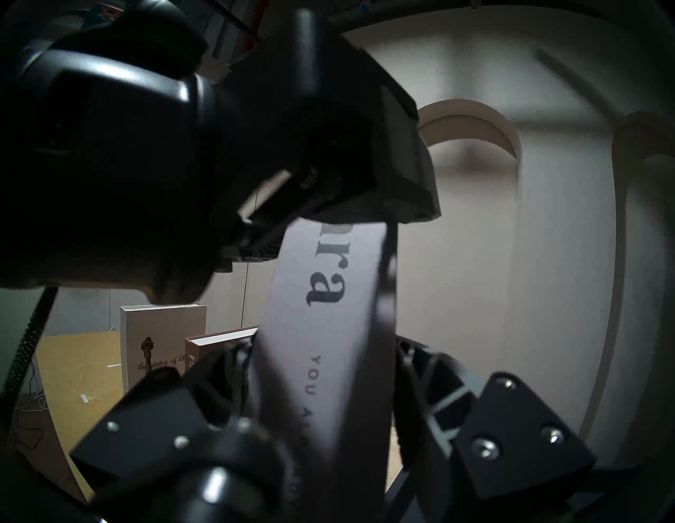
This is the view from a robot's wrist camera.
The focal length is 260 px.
Between point (491, 350) and point (114, 362), the one that comes first in depth is point (114, 362).
The distance separating point (491, 350) and point (495, 185) is roughly 1.0 meters.
From point (114, 362) to point (518, 168) it is 2.1 meters.
The Euclidean distance from point (510, 60) to point (581, 203) measures 0.9 meters.
The scene depth at point (581, 203) is 1.1 meters.
